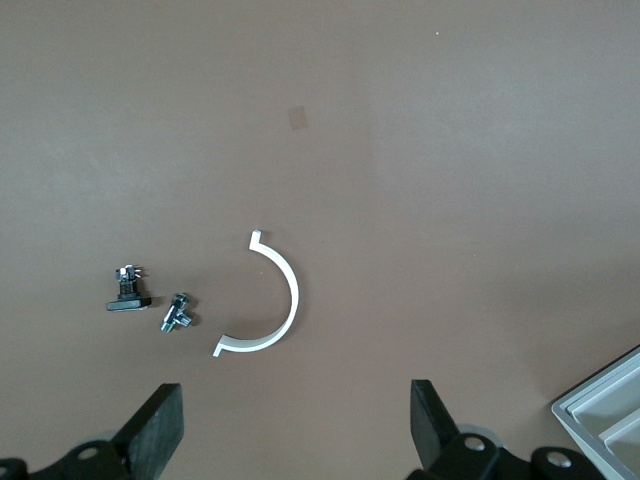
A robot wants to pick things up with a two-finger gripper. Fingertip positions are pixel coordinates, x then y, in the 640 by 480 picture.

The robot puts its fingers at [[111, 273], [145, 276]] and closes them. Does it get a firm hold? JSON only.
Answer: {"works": true}

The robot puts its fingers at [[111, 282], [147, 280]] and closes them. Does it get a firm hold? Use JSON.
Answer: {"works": true}

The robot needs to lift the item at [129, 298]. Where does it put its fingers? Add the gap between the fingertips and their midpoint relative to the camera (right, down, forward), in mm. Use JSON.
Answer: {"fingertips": [[102, 295], [159, 294]], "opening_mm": 84, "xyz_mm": [-280, 74, 561]}

